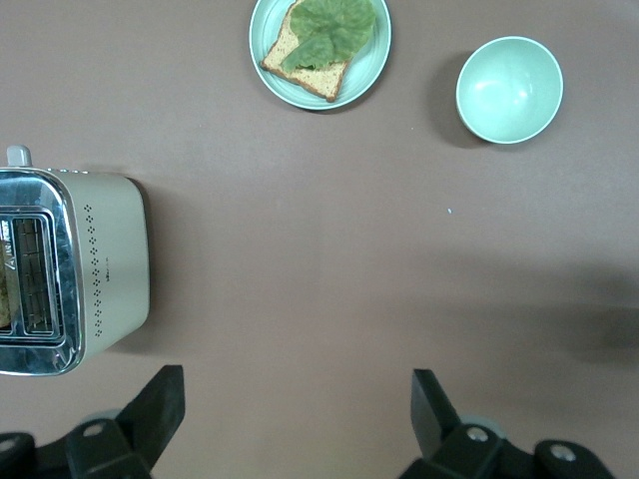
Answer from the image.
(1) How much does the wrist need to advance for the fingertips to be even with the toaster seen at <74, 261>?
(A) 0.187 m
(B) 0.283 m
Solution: B
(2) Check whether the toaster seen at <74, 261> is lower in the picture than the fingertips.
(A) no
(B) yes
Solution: A
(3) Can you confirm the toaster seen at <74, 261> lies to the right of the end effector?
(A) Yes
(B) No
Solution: B
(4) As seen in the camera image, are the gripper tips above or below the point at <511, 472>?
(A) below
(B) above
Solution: B
